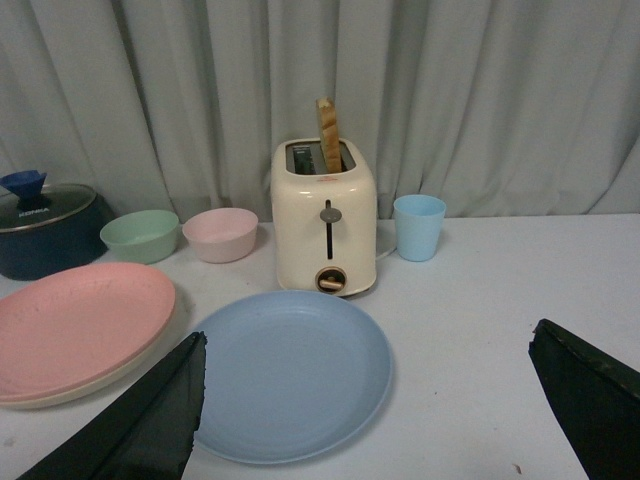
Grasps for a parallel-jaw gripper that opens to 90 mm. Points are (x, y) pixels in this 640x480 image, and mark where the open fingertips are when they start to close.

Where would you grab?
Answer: [[390, 227], [446, 230]]

